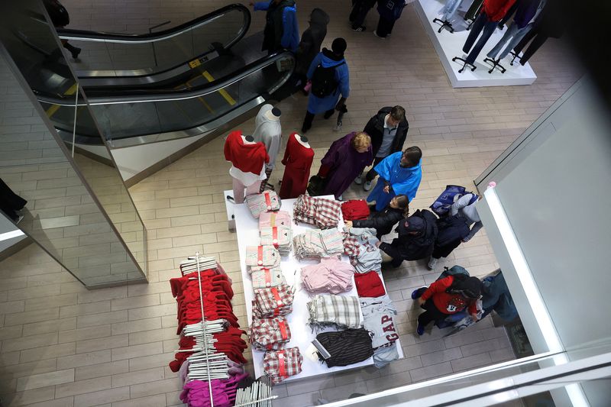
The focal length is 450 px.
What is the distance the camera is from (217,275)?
4.73m

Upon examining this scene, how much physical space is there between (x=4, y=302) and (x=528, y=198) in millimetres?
6343

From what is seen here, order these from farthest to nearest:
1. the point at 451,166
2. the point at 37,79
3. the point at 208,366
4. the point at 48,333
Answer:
the point at 451,166, the point at 48,333, the point at 208,366, the point at 37,79

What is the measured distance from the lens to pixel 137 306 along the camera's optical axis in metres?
5.75

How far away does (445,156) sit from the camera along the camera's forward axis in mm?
7863

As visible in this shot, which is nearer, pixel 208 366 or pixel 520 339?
pixel 208 366

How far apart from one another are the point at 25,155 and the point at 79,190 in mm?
637

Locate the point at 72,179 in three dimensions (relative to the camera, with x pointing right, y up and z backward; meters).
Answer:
(-1.98, 0.21, -3.80)

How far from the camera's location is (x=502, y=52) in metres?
9.53

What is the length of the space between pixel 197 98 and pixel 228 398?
4.29 meters

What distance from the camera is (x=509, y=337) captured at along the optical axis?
20.6 feet

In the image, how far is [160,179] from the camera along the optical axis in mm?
6754

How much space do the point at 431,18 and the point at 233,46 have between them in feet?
14.9

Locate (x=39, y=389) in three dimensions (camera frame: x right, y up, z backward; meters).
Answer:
(-3.07, -2.14, -5.14)

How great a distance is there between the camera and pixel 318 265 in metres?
5.14

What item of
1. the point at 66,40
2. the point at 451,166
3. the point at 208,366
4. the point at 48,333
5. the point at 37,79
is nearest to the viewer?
the point at 37,79

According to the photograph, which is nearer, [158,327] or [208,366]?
[208,366]

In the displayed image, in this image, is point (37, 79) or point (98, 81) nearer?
point (37, 79)

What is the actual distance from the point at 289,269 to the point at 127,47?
180 inches

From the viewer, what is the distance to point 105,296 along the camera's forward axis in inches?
227

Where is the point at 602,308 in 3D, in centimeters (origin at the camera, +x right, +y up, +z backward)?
(259, -92, -389)

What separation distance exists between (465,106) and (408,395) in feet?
24.3

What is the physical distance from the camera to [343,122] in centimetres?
783
